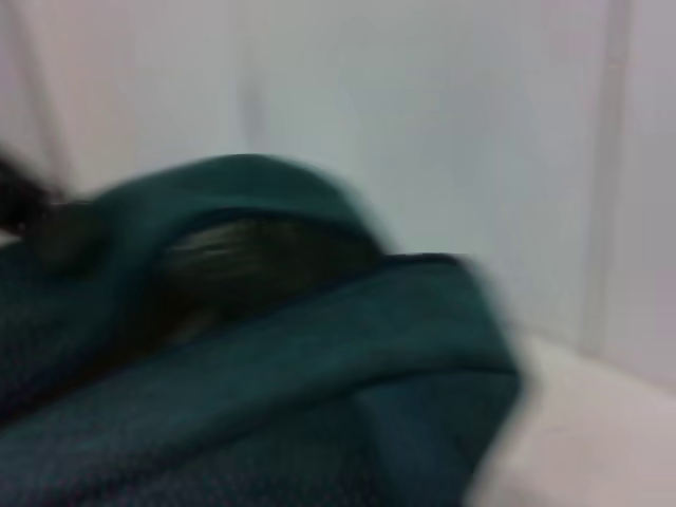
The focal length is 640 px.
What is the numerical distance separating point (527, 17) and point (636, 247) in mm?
152

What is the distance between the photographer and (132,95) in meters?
0.90

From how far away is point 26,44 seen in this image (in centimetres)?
123.6

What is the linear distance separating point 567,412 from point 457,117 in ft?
0.69

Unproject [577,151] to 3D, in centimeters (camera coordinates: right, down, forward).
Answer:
(14.0, -6.3, 38.9)

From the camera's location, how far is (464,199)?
1.557 feet

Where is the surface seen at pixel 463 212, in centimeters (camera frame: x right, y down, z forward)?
(8.9, -3.2, 48.0)

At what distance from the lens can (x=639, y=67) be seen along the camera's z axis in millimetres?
343

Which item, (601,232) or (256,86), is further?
(256,86)

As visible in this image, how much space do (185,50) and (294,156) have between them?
0.686 ft

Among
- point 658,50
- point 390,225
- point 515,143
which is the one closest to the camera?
point 658,50

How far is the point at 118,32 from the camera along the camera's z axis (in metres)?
0.86

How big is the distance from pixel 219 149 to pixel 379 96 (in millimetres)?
301

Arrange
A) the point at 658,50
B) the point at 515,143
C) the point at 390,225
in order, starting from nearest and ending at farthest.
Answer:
the point at 658,50 → the point at 515,143 → the point at 390,225

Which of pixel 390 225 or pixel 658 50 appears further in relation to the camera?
pixel 390 225

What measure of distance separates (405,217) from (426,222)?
23 mm

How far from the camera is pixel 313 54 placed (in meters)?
0.54

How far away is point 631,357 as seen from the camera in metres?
0.42

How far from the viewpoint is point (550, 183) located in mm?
412

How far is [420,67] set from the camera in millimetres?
455

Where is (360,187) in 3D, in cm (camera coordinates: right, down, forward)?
(1.4, -6.0, 56.1)

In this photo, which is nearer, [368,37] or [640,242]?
[640,242]

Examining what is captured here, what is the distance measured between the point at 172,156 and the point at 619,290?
24.72 inches
